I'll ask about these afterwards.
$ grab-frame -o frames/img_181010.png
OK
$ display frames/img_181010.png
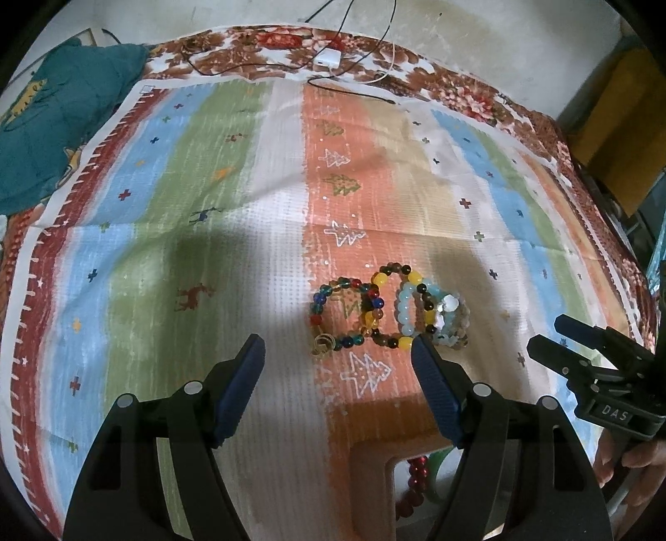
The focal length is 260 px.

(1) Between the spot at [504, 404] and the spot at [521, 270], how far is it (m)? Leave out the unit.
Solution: 0.326
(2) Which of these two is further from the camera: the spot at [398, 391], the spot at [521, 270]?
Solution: spot at [521, 270]
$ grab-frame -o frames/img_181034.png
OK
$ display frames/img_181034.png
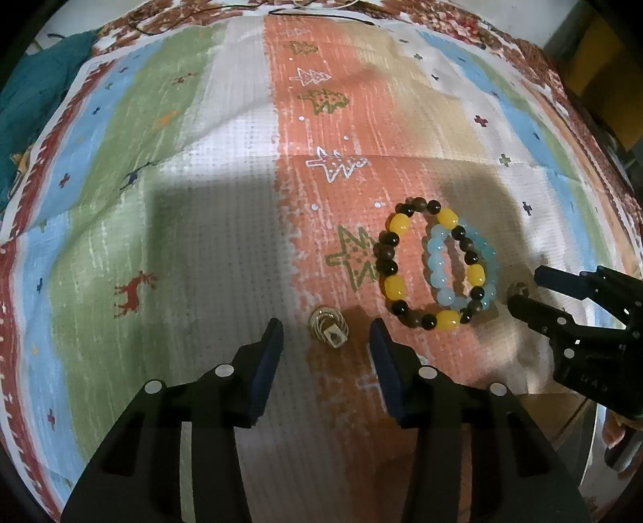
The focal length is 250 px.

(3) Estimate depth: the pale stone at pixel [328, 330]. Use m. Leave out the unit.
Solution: 0.126
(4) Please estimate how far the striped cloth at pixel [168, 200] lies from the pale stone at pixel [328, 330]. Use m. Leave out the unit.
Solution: 0.127
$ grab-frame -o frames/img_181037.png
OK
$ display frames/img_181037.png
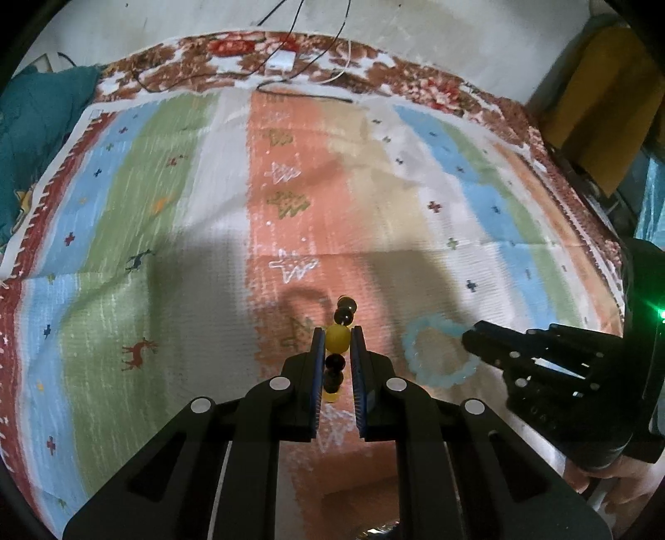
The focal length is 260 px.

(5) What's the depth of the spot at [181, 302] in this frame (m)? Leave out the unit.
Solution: 0.179
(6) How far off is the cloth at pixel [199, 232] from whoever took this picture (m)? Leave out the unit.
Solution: 0.203
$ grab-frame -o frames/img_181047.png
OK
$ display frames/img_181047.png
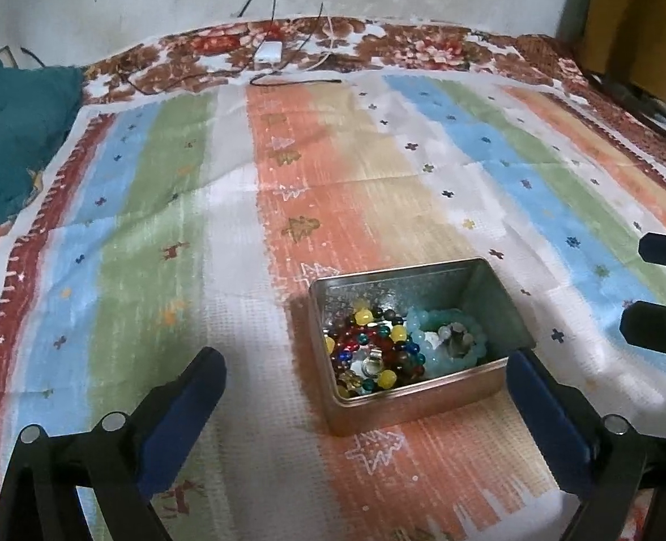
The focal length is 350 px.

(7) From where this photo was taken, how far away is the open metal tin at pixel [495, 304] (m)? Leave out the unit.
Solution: 0.247
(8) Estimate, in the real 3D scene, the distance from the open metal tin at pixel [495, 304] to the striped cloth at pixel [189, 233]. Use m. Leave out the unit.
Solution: 0.314
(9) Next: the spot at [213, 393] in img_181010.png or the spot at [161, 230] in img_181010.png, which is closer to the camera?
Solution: spot at [213, 393] in img_181010.png
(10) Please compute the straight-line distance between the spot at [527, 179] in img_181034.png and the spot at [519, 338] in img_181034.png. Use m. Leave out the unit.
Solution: 0.179
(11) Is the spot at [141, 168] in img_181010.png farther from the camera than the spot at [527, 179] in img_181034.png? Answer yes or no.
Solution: Yes.
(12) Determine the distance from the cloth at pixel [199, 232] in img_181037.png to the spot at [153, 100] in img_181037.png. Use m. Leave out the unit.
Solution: 0.418
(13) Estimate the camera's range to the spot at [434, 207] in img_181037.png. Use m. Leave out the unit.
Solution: 0.314
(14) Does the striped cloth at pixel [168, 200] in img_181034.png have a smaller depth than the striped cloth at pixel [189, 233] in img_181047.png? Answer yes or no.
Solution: Yes.
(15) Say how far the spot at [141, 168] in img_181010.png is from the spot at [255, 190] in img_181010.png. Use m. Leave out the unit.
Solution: 0.180
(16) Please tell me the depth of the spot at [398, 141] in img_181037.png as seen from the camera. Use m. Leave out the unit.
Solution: 0.398
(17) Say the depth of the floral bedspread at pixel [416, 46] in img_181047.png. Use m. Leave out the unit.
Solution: 0.846
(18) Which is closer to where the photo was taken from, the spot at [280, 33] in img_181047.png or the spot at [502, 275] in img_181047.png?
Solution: spot at [502, 275] in img_181047.png
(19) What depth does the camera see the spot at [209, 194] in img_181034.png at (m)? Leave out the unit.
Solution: 0.140
